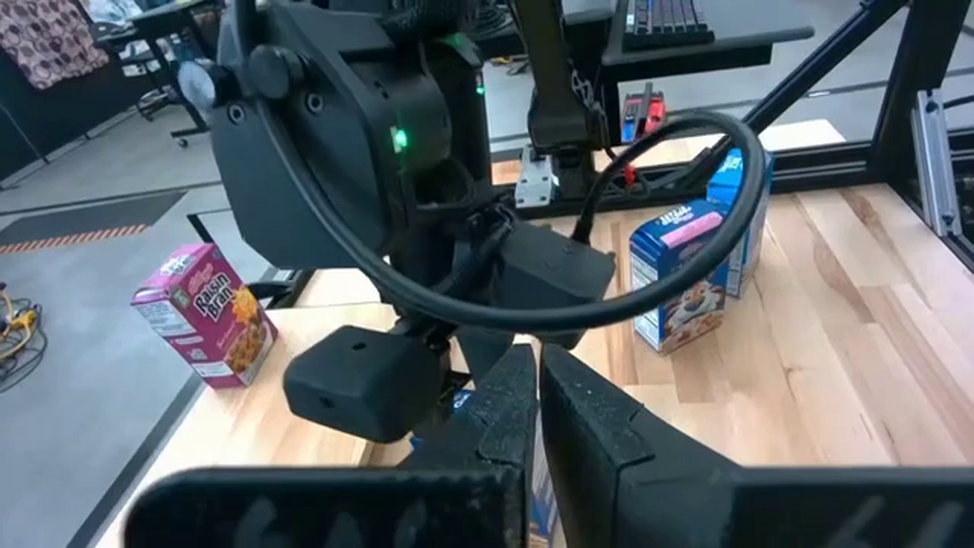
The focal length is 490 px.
The photo shows the pink Raisin Bran cereal box seen at (x=198, y=305), relative to the keyboard seen at (x=658, y=25), on the left.
Along the camera's depth axis, the keyboard seen at (x=658, y=25) relative to the pink Raisin Bran cereal box seen at (x=198, y=305) is farther.
Toward the keyboard seen at (x=658, y=25), the pink Raisin Bran cereal box seen at (x=198, y=305) must move in the image in this vertical direction: up.
